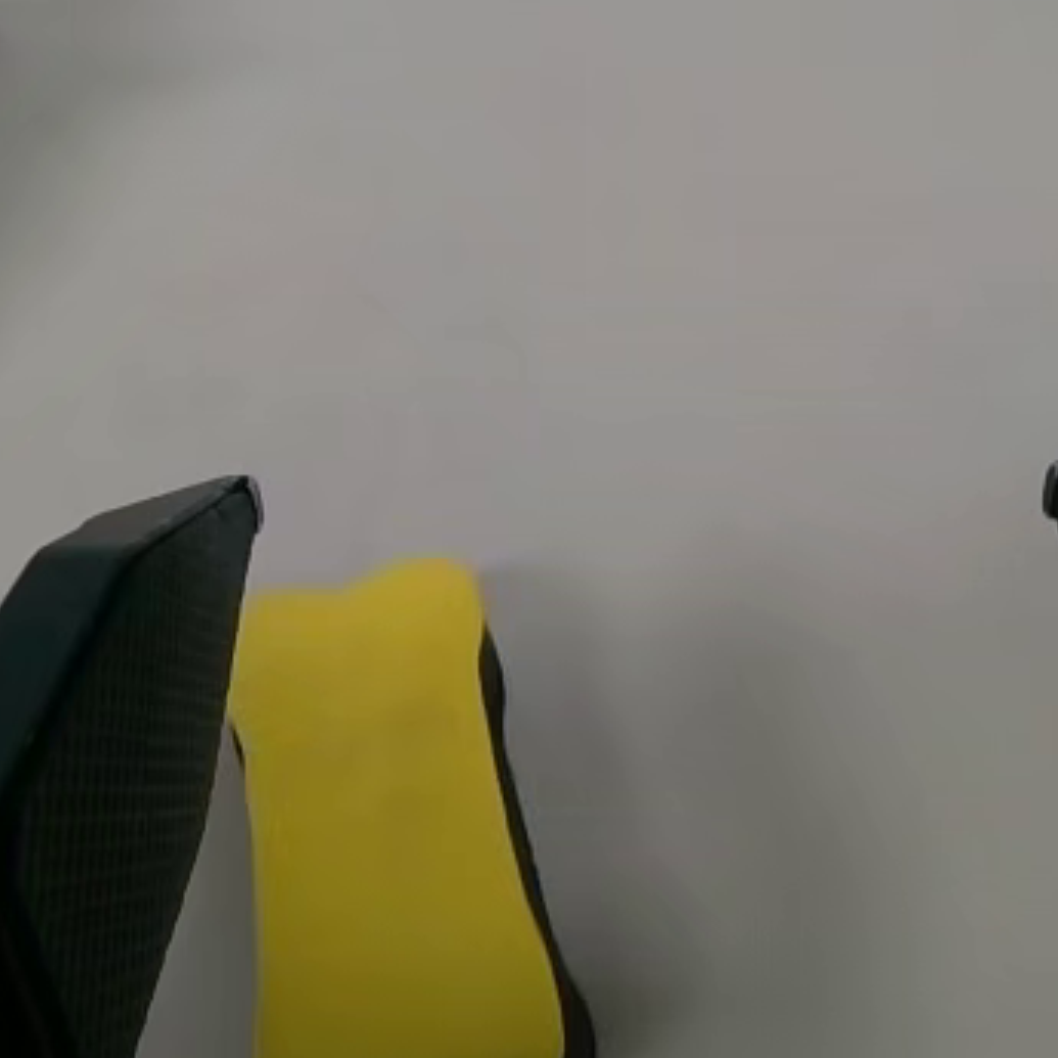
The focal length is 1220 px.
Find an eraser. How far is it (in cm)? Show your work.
Location: (387, 857)
Endpoints: (253, 858), (525, 839)
Size in the image = √((525 - 253)² + (858 - 839)²) = 273 px
Real size ≈ 3.2 cm
Distance = focal length · real size / size in the image = 1220 · 3.2 / 273 = 14.3 cm
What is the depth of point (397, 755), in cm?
14.6
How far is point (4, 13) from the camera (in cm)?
27.5
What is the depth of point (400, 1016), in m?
0.129
